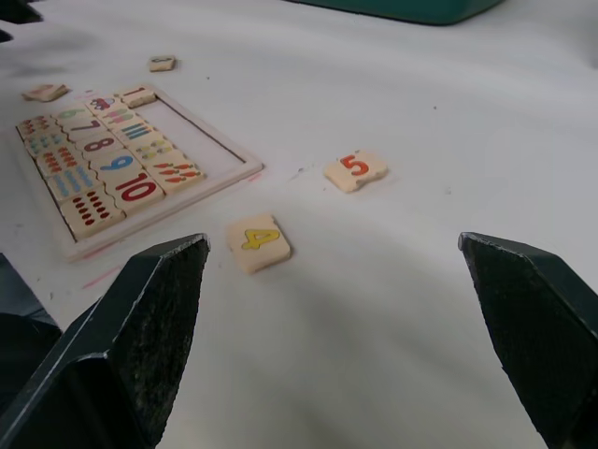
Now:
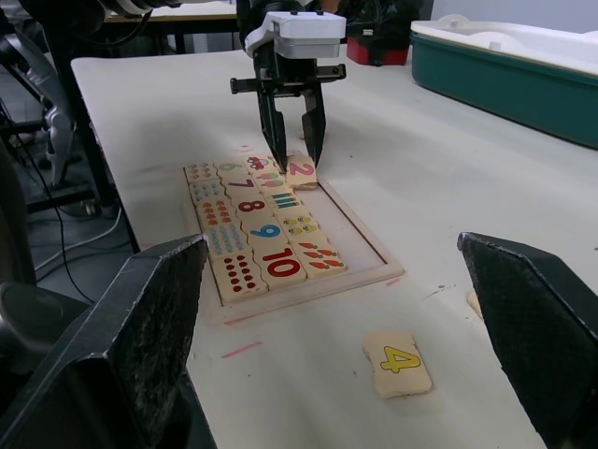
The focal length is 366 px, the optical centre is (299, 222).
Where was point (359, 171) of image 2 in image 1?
[214, 89]
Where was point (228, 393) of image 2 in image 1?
hidden
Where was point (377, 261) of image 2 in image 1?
[237, 162]
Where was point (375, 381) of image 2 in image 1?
[240, 262]
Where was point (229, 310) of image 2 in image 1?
[84, 244]
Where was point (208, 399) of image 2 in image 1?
hidden
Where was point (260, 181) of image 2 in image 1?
[107, 119]
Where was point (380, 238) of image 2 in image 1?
[239, 142]
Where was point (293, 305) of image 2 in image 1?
[153, 222]
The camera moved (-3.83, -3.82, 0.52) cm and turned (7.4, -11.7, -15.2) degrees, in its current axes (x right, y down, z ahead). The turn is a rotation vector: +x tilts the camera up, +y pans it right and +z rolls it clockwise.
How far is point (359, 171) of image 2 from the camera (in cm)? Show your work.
Match in image 1: (214, 89)
Lens distortion: small
Without the rotation = (214, 89) rotated by (-7.4, 11.7, 15.2) degrees = (321, 135)
Shift in x = 321 - 359 = -38 px
Pixels from centre = 321 - 299 = 22 px
Depth = (focal length * move right - pixels from centre * move ahead) / shift = (366 * (-3.83) - 22 * 0.52) / (-38) = (-1401.78 - 11.44) / (-38) = -1413.22 / (-38) = 37.2 cm
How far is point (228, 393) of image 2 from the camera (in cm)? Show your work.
Match in image 1: hidden, so can't triangulate
Estimated depth ~ 17.5 cm
